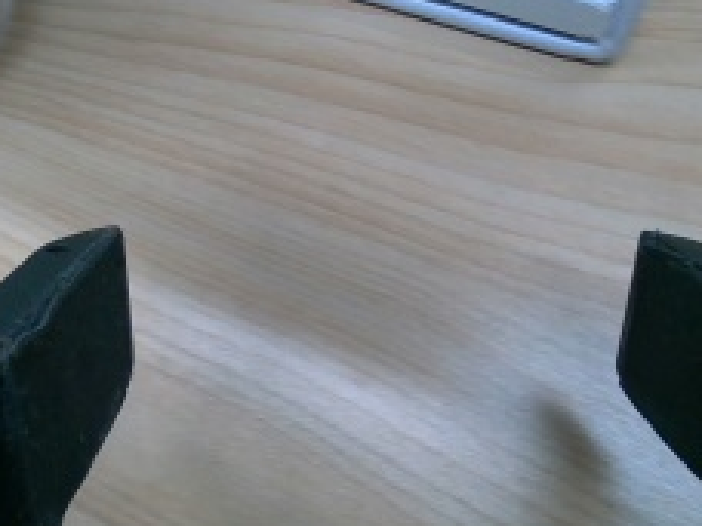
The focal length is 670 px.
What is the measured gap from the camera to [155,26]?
0.539 ft

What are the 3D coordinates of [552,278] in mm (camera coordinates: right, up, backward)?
(38, -3, -128)

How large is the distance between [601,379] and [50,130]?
4.92 inches

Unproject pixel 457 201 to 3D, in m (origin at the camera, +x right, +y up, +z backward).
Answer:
(0.021, 0.013, -0.137)

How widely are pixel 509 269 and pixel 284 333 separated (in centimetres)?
4.4

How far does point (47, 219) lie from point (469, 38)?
0.345 feet

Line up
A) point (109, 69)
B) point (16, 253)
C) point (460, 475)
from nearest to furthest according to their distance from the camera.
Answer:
point (460, 475) < point (16, 253) < point (109, 69)

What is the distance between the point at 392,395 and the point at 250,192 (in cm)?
5.2

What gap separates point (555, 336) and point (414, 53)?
0.076 metres

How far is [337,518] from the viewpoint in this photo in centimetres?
10.5

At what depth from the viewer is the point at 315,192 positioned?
138mm

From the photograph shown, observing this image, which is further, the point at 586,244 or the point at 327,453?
the point at 586,244

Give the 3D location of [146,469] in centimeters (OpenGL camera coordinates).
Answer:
(-3.4, -3.4, -10.9)

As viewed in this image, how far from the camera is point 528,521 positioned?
0.106 meters

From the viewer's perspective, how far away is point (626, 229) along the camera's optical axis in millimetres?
134

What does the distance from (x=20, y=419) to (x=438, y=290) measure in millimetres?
80

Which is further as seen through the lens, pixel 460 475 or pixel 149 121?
pixel 149 121

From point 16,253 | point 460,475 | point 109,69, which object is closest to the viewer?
point 460,475

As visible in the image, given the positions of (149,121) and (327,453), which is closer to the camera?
(327,453)

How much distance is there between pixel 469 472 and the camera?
0.358 feet

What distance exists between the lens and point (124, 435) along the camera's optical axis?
11.2 cm

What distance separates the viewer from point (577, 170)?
0.141m

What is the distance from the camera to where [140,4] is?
0.554 ft
